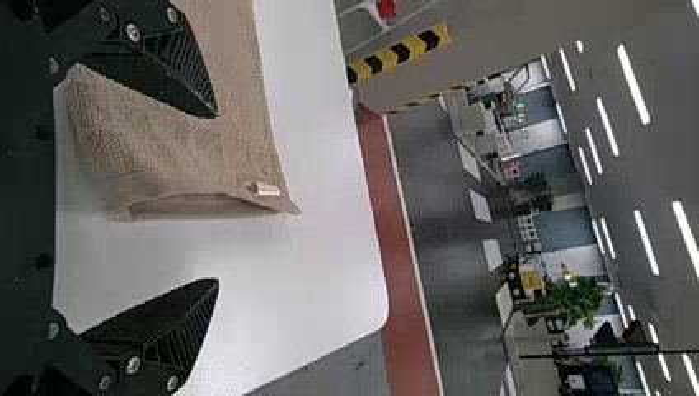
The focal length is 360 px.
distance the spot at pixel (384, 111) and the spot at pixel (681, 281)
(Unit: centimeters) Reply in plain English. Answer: Straight-line distance, the spot at pixel (384, 111) to the spot at pixel (681, 281): 590.7 centimeters.
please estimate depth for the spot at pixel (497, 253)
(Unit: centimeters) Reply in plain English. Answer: Along the camera's viewing axis, the spot at pixel (497, 253) is 742.3 centimeters out.
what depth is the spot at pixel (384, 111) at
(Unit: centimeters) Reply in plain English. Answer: The distance from the camera to the spot at pixel (384, 111) is 302.4 centimeters.
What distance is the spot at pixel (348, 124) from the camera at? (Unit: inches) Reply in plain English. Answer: Measured from the camera, the spot at pixel (348, 124) is 20.6 inches away.
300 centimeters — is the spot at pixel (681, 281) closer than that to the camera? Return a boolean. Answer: False
